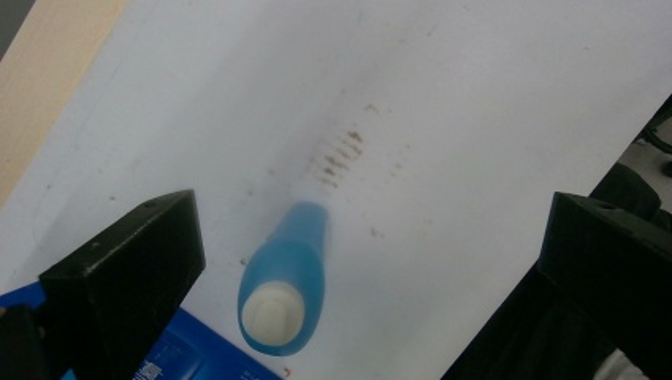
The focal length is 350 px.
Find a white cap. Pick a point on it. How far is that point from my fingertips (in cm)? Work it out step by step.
Where the fingertips would meet: at (365, 213), depth: about 11.4 cm
White cap: at (273, 309), depth: about 17.8 cm
Forward = object depth - fingertip depth = 17.8 - 11.4 = 6.4 cm
Right of the fingertips: about -4.2 cm
Down from the fingertips: about 5.4 cm
Total distance = sqrt(forward^2 + right^2 + down^2) = sqrt(6.4^2 + (-4.2)^2 + 5.4^2) = 9.4 cm
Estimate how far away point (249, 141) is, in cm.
35.8
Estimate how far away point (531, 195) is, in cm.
36.1
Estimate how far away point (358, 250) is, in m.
0.37
